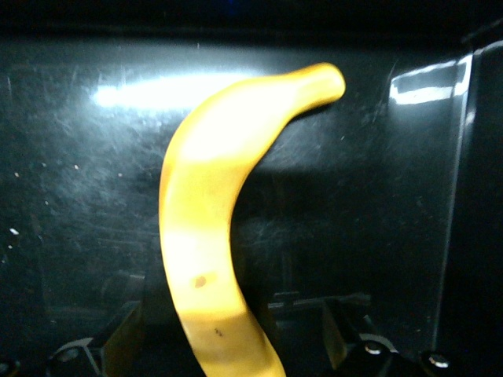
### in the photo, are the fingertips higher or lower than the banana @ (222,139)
lower

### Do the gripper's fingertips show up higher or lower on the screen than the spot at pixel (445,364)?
higher

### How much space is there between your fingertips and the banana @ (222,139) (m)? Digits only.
0.092

